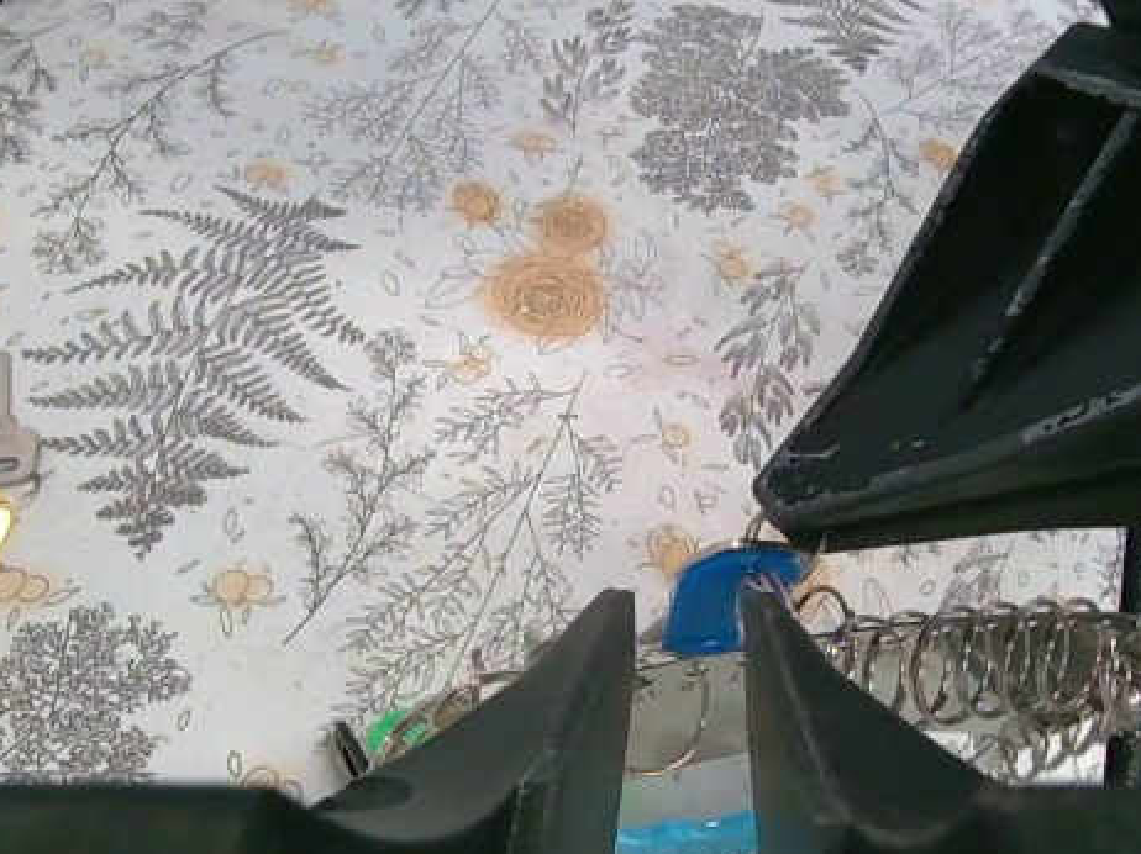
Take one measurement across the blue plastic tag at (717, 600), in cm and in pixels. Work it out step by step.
Real size: about 2.6 cm
Edge pixels: (675, 649), (767, 543)
Size in pixels = sqrt((767 - 675)^2 + (649 - 543)^2) = 140 px
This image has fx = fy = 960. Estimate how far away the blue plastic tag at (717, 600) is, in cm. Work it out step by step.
Distance from the camera = focal length * real size / size in pixels = 960 * 2.6 / 140 = 17.8 cm
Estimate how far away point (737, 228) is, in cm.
40.2
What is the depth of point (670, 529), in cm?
31.8
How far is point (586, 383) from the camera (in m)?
0.343
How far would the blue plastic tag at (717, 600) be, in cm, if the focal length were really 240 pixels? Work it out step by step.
Distance from the camera = focal length * real size / size in pixels = 240 * 2.6 / 140 = 4.5 cm
